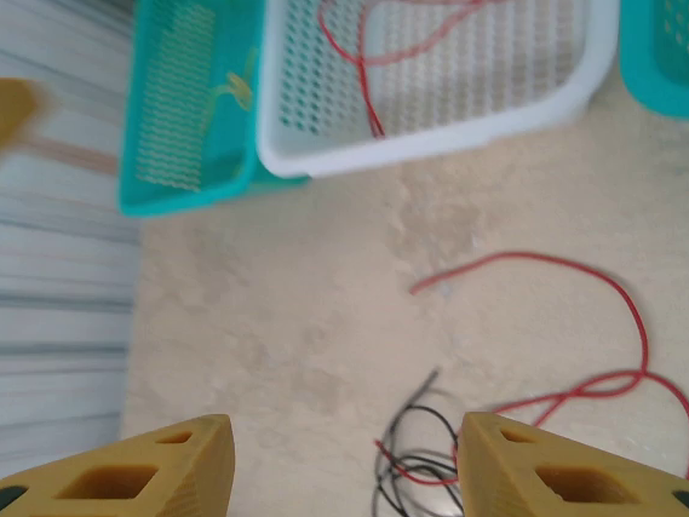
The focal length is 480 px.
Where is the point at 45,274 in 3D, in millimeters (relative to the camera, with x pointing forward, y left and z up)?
(706, 447, -24)

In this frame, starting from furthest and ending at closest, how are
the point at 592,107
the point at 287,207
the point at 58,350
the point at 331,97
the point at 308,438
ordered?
the point at 58,350, the point at 287,207, the point at 308,438, the point at 331,97, the point at 592,107

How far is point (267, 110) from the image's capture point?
39.5 centimetres

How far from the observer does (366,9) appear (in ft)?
1.501

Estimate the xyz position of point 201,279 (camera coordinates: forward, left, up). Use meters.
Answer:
(0.620, 0.186, -0.027)

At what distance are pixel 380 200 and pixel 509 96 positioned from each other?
13.9 cm

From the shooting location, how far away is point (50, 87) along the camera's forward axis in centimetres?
71.0

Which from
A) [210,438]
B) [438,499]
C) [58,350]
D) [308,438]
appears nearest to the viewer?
[210,438]

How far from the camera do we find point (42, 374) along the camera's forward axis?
2.302 ft

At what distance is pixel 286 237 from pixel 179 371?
25.5cm

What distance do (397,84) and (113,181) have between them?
553 mm

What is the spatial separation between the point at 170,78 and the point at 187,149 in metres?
0.092

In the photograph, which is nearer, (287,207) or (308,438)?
(308,438)

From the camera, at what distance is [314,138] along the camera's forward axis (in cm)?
41.6

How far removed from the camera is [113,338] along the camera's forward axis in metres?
0.778

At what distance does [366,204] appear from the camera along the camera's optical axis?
449mm

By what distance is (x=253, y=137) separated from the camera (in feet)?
1.314

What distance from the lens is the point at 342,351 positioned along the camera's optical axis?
447 millimetres

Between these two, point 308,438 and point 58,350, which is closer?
point 308,438

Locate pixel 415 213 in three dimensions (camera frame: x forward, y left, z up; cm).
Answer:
(41.2, -6.1, 3.9)

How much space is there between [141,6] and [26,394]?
560 millimetres

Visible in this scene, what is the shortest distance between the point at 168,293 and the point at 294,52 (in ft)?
1.312

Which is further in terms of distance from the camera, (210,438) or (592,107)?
(592,107)
